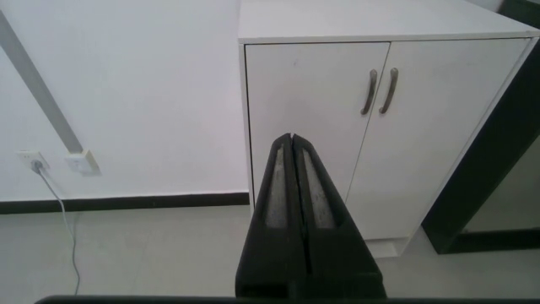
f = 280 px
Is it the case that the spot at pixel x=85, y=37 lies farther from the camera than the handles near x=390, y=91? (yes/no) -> yes
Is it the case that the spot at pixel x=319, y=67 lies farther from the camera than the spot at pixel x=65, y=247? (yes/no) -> no
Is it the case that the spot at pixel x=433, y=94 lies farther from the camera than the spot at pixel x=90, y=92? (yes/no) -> no
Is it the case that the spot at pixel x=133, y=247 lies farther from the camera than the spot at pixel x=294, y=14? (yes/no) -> yes
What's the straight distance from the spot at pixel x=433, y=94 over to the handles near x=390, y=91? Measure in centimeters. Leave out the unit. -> 8.5
